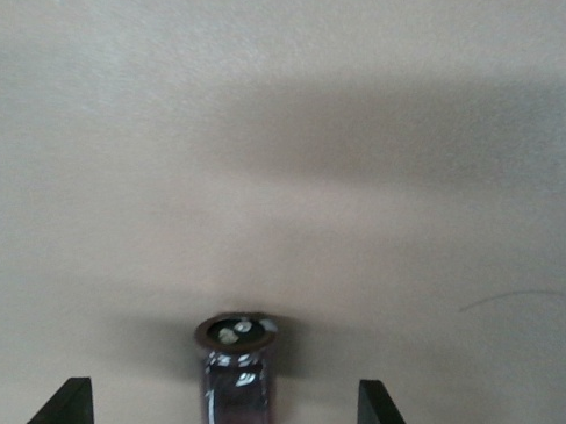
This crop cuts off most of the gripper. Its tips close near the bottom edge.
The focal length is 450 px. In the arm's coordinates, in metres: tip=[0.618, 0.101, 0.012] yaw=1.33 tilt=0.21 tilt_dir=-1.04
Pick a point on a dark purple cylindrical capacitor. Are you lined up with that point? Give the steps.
Dark purple cylindrical capacitor: at (238, 415)
Where the gripper would land: (225, 403)
Offset right in the picture ≈ 0.006 m
Offset up in the picture ≈ 0.000 m
Picture right, in the arm's axes = (cos(yaw), sin(yaw)) = (cos(1.33), sin(1.33)) = (0.238, 0.971)
Picture up, in the arm's axes = (-sin(yaw), cos(yaw)) = (-0.971, 0.238)
Move = offset right × picture right + offset up × picture up = 0.006 × (0.238, 0.971) + 0.000 × (-0.971, 0.238) = (0.001, 0.006) m
Goal = tip + move = (0.618, 0.101) + (0.001, 0.006) = (0.619, 0.107) m
Length of the move = √(0.001² + 0.006²) = 0.006 m
Lined up (within 0.02 m)? 0.006 < 0.02, so yes
